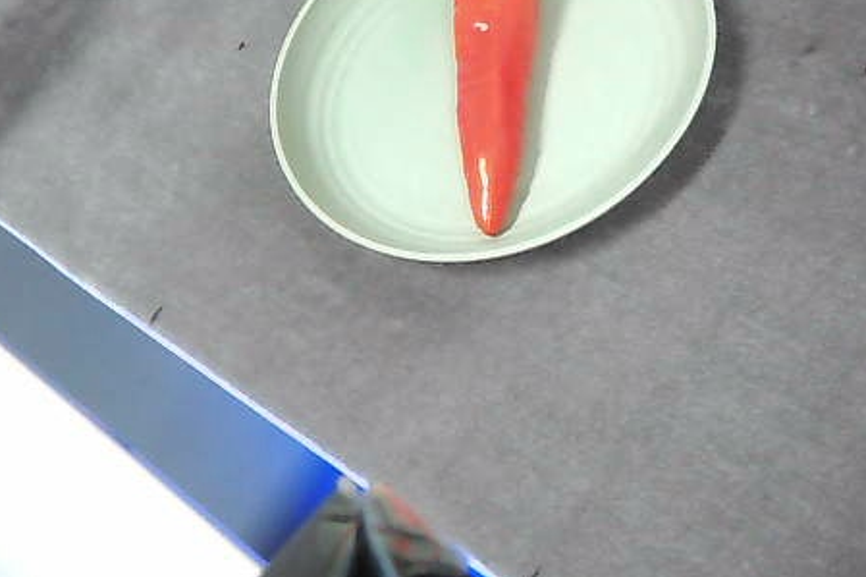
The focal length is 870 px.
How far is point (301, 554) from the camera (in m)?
0.105
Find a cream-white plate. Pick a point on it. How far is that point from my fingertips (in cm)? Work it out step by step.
Where the fingertips would meet: pixel (361, 508), depth ≈ 13.4 cm
Cream-white plate: pixel (361, 91), depth ≈ 43.3 cm
Ahead = object depth - fingertip depth = 43.3 - 13.4 = 29.9 cm
Right of the fingertips ≈ 0.0 cm
Down from the fingertips ≈ -15.0 cm
Distance = sqrt(ahead^2 + right^2 + down^2) = sqrt(29.9^2 + 0.0^2 + (-15.0)^2) = 33.5 cm
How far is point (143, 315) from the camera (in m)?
0.424
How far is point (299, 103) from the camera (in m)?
0.436
